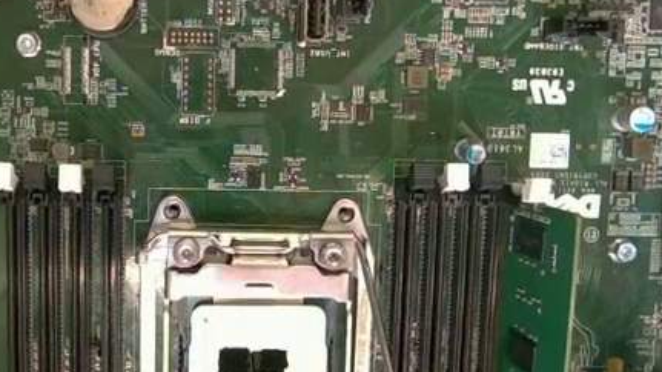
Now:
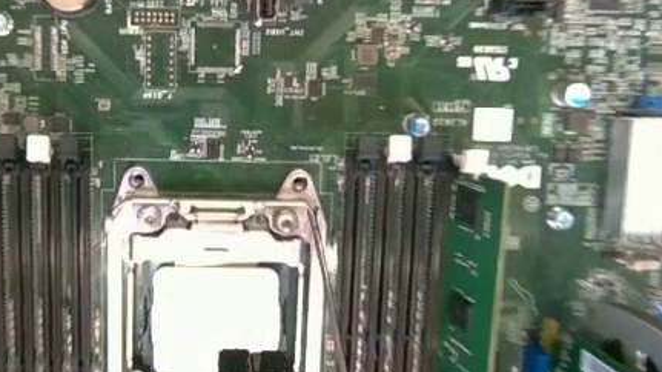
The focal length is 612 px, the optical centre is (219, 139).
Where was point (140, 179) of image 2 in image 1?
[176, 209]
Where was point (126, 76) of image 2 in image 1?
[162, 99]
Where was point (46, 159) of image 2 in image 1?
[78, 188]
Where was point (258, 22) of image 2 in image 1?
[302, 42]
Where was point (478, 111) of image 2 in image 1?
[534, 137]
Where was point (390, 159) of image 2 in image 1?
[447, 188]
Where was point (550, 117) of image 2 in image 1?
[610, 143]
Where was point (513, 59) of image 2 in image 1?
[571, 81]
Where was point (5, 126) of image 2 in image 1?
[32, 153]
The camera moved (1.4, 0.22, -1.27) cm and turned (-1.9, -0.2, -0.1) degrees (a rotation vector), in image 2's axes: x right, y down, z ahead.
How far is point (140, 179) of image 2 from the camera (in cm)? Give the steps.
In image 1: (176, 209)
Lens distortion: small
With the camera's turn undone = (176, 209) rotated by (1.9, 0.2, 0.1) degrees = (178, 188)
Disparity in x = 178 - 140 = 38 px
Pixels from centre = 178 - 219 = -41 px
Depth = (focal length · move right - pixels from centre · move ahead) / disparity = (612 · 1.4 - (-41) · (-1.27)) / 38 = (856.8 - 52.07) / 38 = 804.73 / 38 = 21.2 cm
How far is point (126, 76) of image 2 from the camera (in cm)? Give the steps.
In image 1: (162, 99)
Lens distortion: small
With the camera's turn undone = (162, 99) rotated by (1.9, 0.2, 0.1) degrees = (164, 78)
Disparity in x = 164 - 126 = 38 px
Pixels from centre = 164 - 219 = -55 px
Depth = (focal length · move right - pixels from centre · move ahead) / disparity = (612 · 1.4 - (-55) · (-1.27)) / 38 = (856.8 - 69.85) / 38 = 786.95 / 38 = 20.7 cm
